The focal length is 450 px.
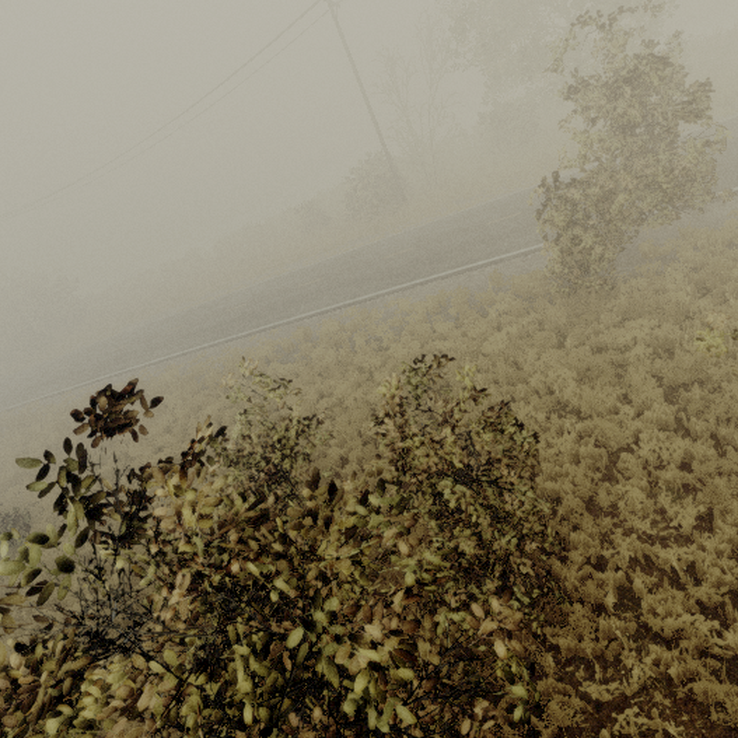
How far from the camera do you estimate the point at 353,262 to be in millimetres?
22666

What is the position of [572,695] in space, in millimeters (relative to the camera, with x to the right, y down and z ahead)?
(2508, 3996, 5824)

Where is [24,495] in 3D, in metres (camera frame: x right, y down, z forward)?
(-12.55, 4.51, 16.75)

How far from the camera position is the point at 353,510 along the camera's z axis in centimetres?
296

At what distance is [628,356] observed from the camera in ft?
30.6

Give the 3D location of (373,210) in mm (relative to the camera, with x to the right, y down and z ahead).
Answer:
(264, -10184, 27906)

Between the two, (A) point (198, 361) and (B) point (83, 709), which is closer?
(B) point (83, 709)

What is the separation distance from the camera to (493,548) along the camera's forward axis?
553 cm

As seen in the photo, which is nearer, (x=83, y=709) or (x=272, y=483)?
(x=83, y=709)

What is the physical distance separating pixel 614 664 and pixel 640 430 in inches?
154

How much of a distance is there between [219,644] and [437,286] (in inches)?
586

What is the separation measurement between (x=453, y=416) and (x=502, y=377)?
5070 millimetres

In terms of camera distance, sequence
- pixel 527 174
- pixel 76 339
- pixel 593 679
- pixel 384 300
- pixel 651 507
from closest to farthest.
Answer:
pixel 593 679 → pixel 651 507 → pixel 384 300 → pixel 527 174 → pixel 76 339

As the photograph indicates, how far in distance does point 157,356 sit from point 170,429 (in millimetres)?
8811

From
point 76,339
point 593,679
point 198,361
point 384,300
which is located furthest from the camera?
point 76,339

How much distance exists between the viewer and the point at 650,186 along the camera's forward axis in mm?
11091

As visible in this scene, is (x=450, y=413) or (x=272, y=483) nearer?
(x=450, y=413)

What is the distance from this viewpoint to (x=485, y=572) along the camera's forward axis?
6.08 metres

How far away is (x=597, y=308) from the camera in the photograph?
11.1 meters

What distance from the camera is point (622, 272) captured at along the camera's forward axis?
483 inches

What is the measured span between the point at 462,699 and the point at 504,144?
32.6m

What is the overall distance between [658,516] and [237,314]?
21241mm
